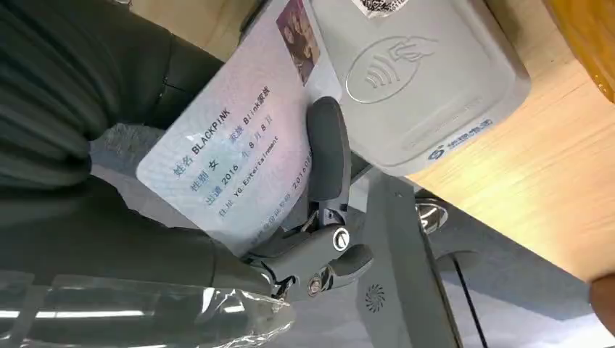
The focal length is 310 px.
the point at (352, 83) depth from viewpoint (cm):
14.7
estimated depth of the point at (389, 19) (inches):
5.0
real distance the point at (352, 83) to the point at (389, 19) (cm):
3.1
